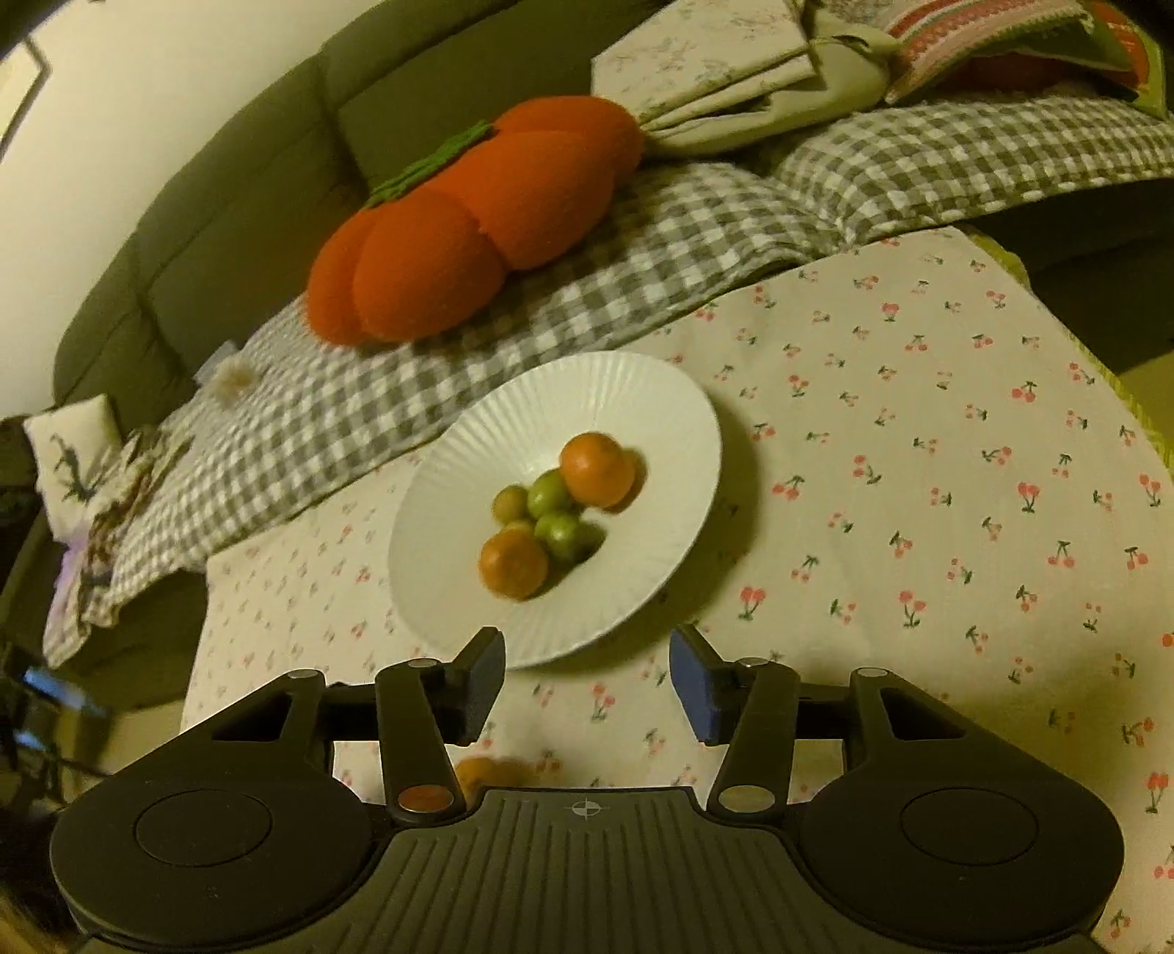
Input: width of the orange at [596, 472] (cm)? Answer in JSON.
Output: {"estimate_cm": 4.3}
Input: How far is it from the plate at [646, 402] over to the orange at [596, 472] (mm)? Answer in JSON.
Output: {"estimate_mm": 61}
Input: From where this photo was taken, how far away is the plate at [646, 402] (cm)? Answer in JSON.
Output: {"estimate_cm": 32.6}
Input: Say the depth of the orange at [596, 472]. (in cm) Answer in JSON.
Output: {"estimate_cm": 29.6}
